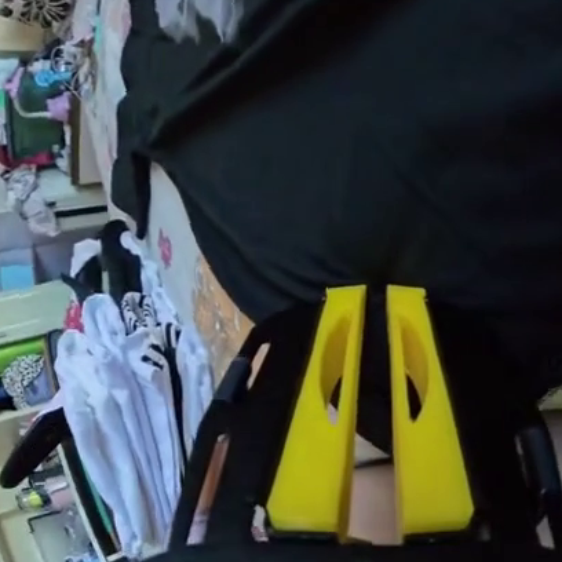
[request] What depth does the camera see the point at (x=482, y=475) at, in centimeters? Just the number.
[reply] 6.0
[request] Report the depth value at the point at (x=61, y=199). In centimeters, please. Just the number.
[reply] 201.4
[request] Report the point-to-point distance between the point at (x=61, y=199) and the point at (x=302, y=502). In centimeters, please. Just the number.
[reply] 237.0
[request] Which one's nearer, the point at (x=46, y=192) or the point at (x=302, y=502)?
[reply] point at (x=302, y=502)
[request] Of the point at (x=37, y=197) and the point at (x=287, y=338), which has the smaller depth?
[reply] point at (x=287, y=338)
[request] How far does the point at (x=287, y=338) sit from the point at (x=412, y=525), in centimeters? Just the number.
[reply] 5.7
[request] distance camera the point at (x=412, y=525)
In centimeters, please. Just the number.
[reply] 5.7
